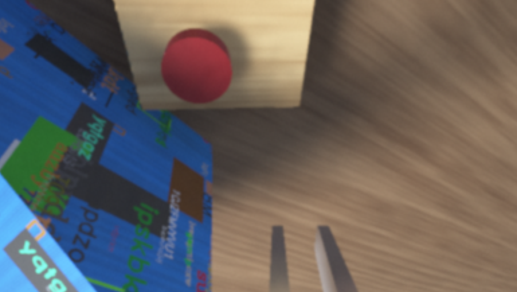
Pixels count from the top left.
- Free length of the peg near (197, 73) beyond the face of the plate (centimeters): 0.8cm
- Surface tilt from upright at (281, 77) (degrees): 90°
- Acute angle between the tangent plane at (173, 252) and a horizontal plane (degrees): 90°
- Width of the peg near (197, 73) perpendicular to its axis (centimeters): 2.3cm
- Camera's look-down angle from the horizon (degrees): 51°
